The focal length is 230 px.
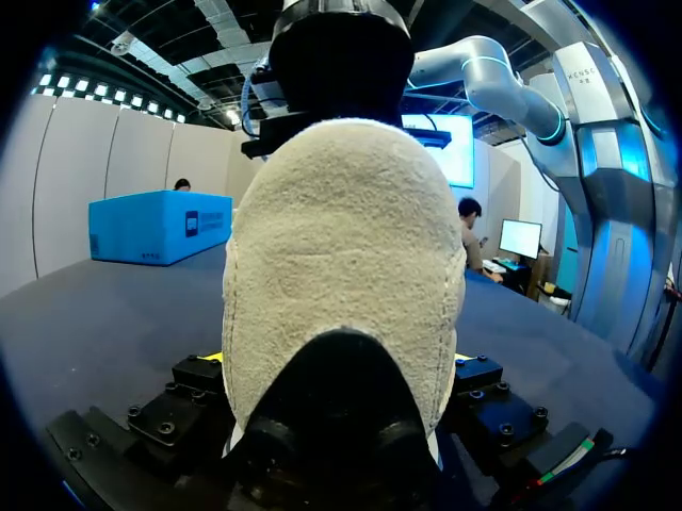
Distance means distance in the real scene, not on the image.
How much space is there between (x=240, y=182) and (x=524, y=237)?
328.9 centimetres

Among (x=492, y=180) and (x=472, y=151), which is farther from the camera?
(x=492, y=180)

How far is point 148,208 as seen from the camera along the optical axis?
0.296 m

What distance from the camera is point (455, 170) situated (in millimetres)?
1549

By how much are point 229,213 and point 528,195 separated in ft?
10.799

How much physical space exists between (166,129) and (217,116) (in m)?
2.778

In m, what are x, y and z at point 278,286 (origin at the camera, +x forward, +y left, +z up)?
(0.052, 0.014, -0.006)

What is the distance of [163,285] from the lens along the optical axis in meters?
0.242

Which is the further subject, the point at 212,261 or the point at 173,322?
the point at 212,261

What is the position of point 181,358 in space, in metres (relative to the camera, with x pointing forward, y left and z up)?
(0.122, 0.113, -0.070)

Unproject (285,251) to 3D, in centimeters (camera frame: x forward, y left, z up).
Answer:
(5.2, 1.3, 0.2)

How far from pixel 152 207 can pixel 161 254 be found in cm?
9.1

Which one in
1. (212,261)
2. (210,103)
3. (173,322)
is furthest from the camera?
(210,103)

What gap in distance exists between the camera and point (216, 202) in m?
0.540

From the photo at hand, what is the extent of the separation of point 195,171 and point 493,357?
111.65 inches

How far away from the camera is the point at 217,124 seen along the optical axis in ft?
12.491

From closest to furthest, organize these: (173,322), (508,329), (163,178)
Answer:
1. (173,322)
2. (508,329)
3. (163,178)

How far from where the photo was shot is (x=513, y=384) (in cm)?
10.7

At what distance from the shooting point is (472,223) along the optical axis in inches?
66.76

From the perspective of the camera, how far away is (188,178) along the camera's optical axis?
2.009 m

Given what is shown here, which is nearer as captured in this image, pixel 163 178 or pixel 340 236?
pixel 340 236

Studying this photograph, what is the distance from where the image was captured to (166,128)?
157.3cm

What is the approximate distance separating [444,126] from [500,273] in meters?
1.394
